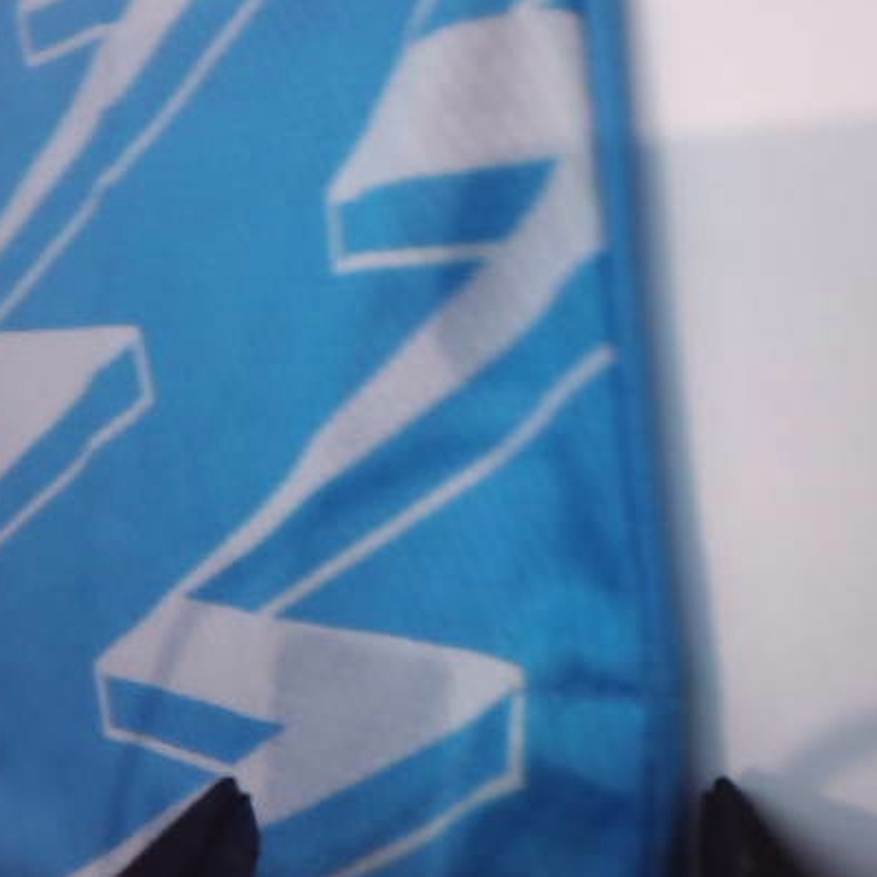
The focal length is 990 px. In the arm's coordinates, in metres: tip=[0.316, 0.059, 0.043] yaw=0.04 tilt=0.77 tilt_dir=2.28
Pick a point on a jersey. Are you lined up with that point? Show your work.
Jersey: pixel (259, 454)
Spot straight below the gripper: (587, 767)
Error right in the picture ≈ -0.060 m
Error up in the picture ≈ 0.034 m
Picture right, in the arm's axes = (cos(yaw), sin(yaw)) = (cos(0.04), sin(0.04)) = (0.999, 0.040)
Picture up, in the arm's axes = (-sin(yaw), cos(yaw)) = (-0.040, 0.999)
Move = error right × picture right + error up × picture up = -0.060 × (0.999, 0.040) + 0.034 × (-0.040, 0.999) = (-0.061, 0.032) m
Target = tip + move = (0.316, 0.059) + (-0.061, 0.032) = (0.255, 0.091) m
Distance to move = √((-0.061)² + 0.032²) = 0.069 m
Lined up (within 0.02 m)? 0.069 ≥ 0.02, so no
